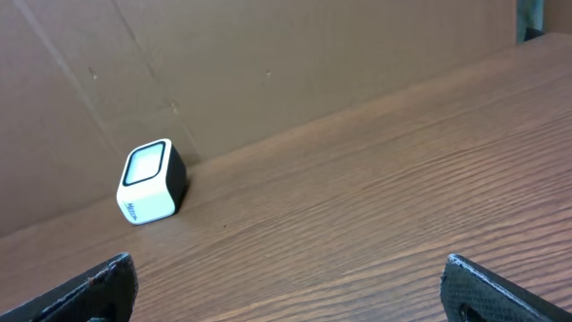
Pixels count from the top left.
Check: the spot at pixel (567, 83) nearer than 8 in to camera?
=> No
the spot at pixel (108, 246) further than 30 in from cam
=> No
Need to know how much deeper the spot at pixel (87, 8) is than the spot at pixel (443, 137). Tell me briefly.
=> By about 3.0 in.
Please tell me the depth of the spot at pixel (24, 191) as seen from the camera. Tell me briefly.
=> 25.8 in.
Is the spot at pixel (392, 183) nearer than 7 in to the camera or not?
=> No
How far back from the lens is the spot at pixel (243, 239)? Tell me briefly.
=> 15.8 in or so.
